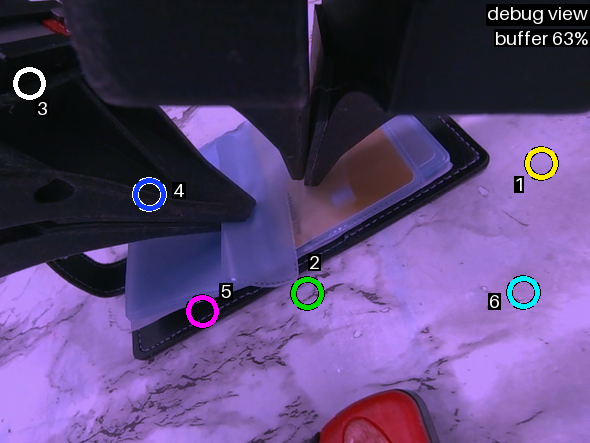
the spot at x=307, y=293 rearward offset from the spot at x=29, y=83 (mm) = 30
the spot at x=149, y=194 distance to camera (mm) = 122
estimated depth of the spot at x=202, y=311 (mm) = 147
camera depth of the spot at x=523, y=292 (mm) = 102
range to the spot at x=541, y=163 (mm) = 119
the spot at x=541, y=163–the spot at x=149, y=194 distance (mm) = 132
